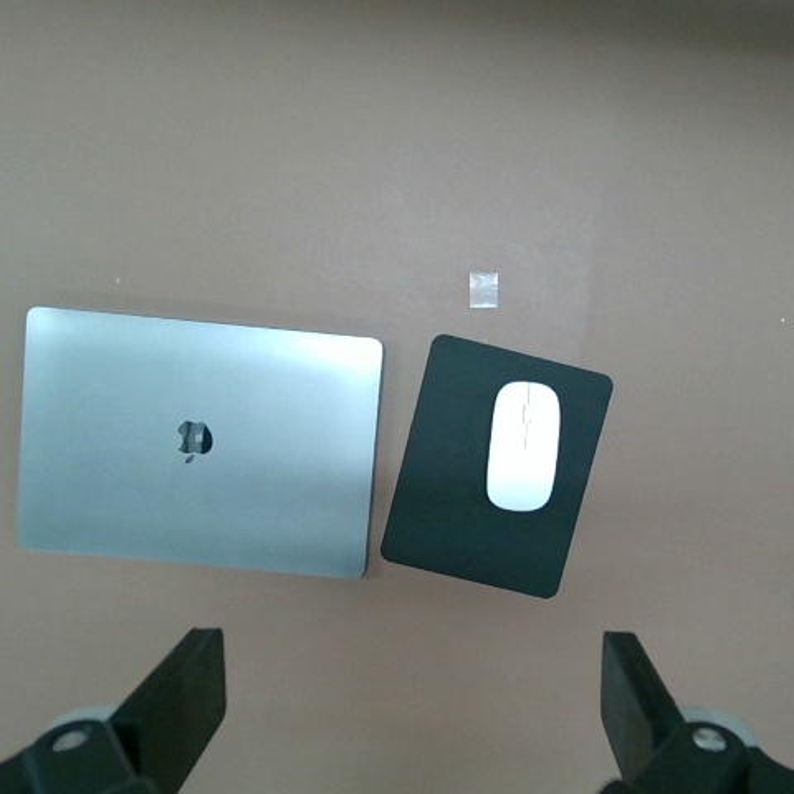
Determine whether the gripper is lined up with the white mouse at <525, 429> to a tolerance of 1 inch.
Nope.
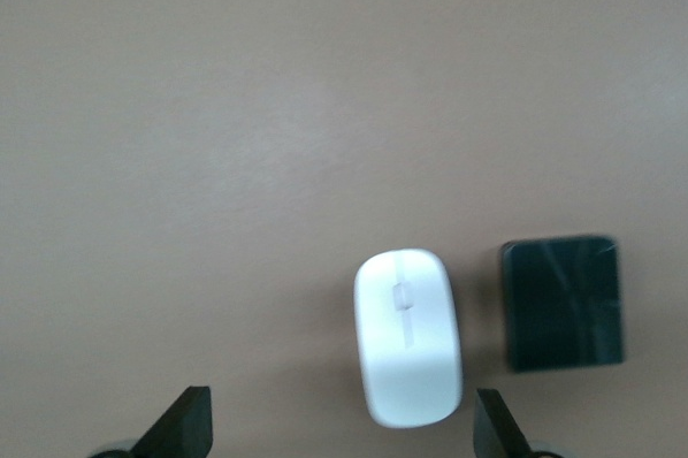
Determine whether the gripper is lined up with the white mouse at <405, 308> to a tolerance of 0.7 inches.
Nope.
